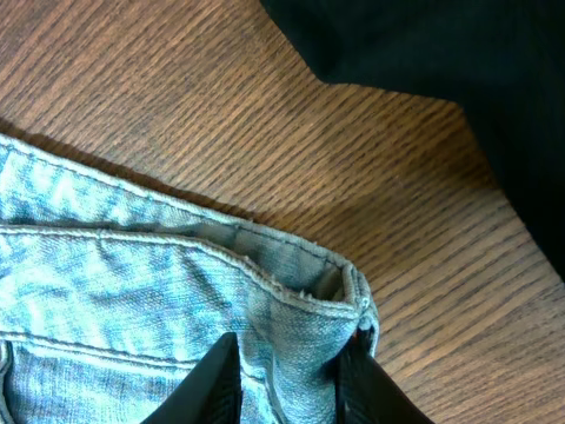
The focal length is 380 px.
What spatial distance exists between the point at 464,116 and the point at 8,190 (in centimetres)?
13.2

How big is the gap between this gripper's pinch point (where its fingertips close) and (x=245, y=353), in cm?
2.2

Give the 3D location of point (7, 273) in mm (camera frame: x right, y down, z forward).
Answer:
(-88, 20, 124)

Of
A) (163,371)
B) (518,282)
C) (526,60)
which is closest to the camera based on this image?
(526,60)

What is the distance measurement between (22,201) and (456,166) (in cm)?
12.6

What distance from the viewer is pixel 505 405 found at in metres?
0.109

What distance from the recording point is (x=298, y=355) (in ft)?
0.284

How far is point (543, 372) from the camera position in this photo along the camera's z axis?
0.105 metres

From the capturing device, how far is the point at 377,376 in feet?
0.225

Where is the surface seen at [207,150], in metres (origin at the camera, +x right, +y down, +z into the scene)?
(-0.021, -0.017, 0.107)

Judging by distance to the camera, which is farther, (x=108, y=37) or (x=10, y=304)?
(x=10, y=304)

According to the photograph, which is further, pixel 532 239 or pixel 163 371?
pixel 163 371

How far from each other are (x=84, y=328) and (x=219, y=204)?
0.202 ft

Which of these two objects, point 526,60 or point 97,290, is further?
point 97,290

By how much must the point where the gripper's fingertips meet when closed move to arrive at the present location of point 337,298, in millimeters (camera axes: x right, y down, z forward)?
(12, -12, 5)

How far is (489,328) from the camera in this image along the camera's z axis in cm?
10.5

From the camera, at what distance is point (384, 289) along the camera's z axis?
0.353 ft

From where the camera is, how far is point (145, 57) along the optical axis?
0.104 m

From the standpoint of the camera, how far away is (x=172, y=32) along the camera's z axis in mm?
101

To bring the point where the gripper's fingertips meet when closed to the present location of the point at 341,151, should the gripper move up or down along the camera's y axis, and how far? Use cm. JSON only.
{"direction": "up", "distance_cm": 5.1}

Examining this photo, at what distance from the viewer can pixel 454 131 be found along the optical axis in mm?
95

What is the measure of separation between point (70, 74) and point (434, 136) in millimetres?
102

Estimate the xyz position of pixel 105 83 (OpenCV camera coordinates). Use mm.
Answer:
(-50, -36, 108)

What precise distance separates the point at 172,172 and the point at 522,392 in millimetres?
119

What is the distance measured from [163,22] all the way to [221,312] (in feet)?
0.265

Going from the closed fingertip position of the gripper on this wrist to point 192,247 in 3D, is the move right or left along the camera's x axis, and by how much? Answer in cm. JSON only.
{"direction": "left", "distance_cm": 2.8}

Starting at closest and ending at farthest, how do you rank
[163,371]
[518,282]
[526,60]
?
[526,60], [518,282], [163,371]
